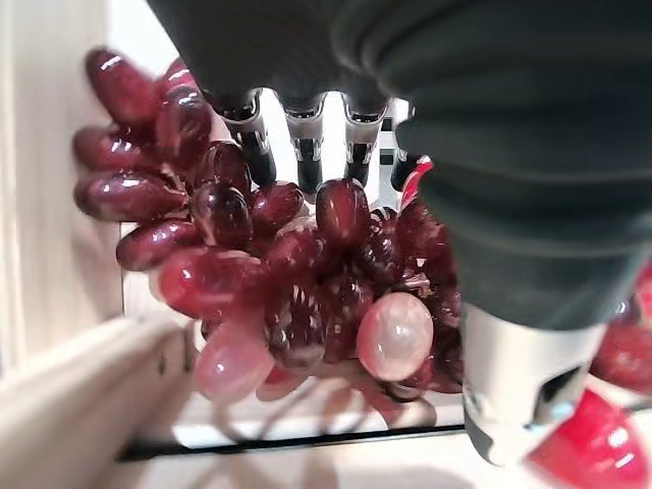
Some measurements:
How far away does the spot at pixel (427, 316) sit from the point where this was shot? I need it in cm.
~10.0 cm
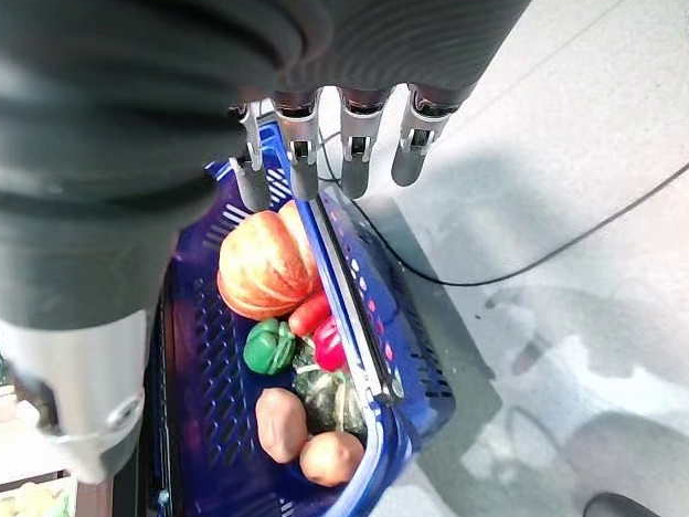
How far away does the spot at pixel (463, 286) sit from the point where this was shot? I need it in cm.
~61.3 cm
